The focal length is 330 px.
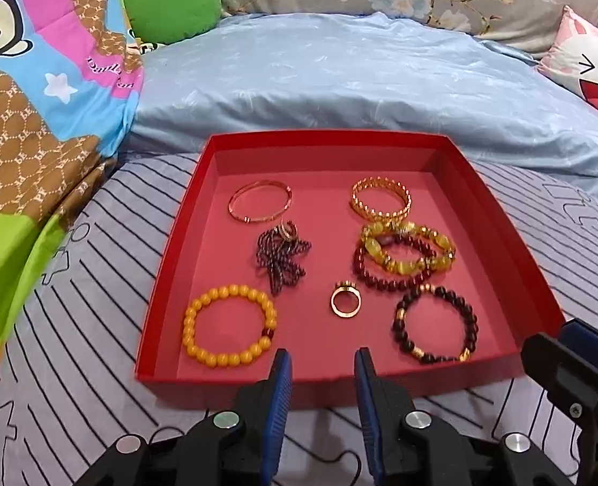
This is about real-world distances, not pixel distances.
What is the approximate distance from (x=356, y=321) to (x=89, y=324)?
0.650 ft

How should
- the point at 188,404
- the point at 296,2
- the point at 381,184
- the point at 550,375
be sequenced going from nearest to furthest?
the point at 550,375
the point at 188,404
the point at 381,184
the point at 296,2

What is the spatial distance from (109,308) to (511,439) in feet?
0.842

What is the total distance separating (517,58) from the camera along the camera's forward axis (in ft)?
2.773

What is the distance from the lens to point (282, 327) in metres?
0.209

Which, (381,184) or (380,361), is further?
(381,184)

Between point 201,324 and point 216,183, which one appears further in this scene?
point 216,183

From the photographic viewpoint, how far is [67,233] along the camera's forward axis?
294mm

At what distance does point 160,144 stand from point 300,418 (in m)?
0.425

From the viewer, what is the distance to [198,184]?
26.1cm

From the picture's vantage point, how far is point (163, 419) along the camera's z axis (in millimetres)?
164

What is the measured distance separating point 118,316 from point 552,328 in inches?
11.67

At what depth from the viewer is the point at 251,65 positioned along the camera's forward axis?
515 millimetres

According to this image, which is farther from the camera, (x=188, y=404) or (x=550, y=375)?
(x=188, y=404)

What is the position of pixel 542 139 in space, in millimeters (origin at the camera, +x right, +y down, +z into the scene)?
(384, -179, 406)

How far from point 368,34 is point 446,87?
40.0cm

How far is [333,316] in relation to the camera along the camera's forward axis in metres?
0.213

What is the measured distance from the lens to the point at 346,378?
135 mm

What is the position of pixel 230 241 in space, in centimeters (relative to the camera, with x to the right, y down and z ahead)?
(-5.6, -0.1, 26.4)

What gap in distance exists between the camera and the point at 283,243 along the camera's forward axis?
0.827 feet

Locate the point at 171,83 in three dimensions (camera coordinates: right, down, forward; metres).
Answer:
(-0.209, -0.261, 0.464)

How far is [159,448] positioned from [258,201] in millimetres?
249

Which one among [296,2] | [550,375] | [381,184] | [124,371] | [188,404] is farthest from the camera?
[296,2]
